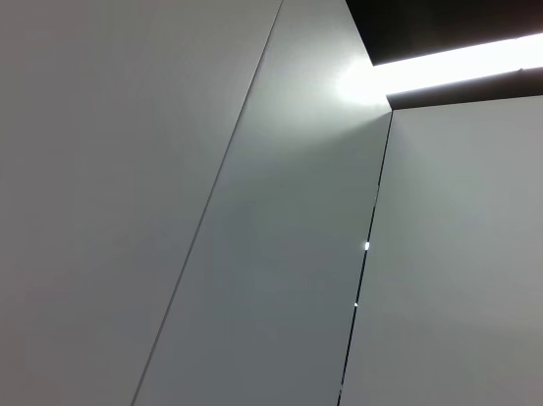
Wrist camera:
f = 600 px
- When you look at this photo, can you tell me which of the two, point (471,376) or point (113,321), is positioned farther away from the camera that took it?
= point (471,376)
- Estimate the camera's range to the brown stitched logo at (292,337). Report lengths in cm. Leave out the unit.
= no brown stitched logo in this image
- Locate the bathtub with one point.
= no bathtub visible
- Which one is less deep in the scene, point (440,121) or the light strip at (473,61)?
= point (440,121)
